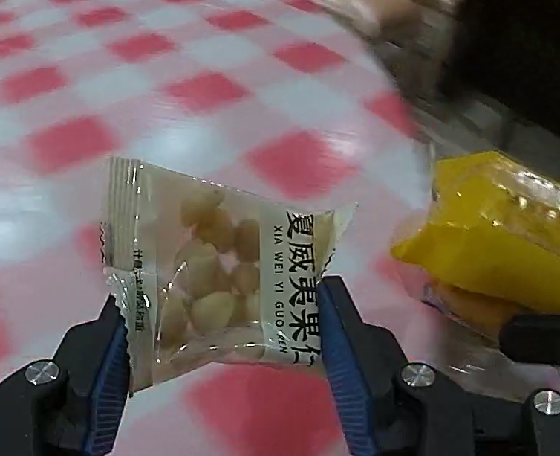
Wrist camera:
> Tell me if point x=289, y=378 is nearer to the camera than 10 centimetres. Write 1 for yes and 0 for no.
0
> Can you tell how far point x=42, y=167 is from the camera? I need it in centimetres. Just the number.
26.7
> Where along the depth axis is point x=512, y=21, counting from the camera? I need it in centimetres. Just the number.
160.9
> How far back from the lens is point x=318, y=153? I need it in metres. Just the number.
0.298
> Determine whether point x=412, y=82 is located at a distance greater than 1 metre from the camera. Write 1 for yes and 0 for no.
1
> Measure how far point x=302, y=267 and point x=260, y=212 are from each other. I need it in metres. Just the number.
0.018
